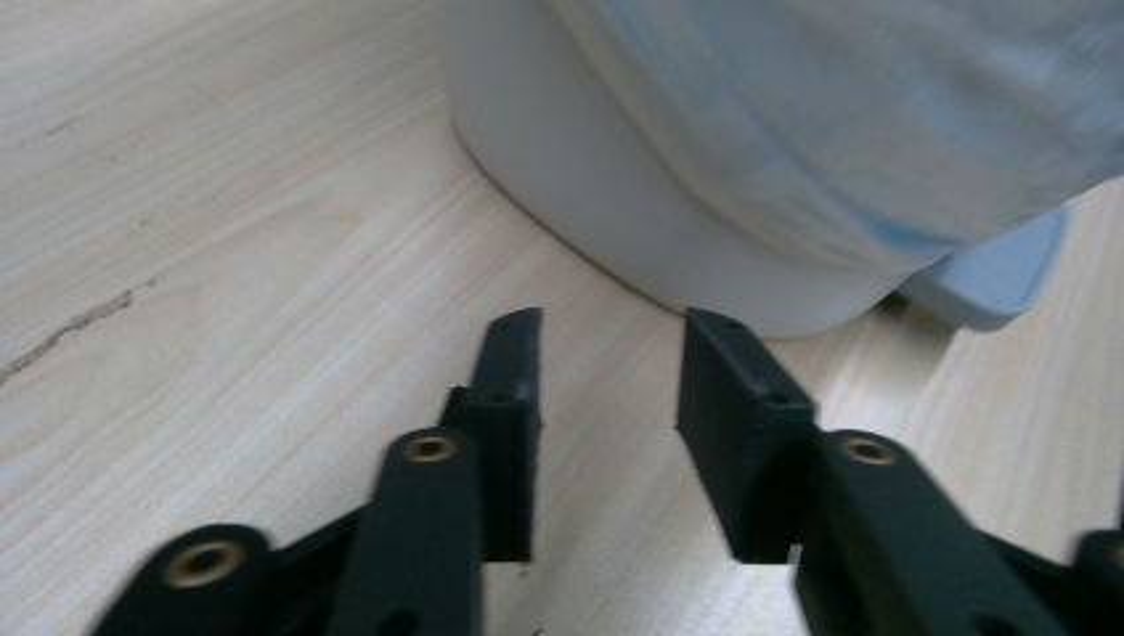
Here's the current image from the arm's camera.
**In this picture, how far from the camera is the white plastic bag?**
It's 10.5 cm away.

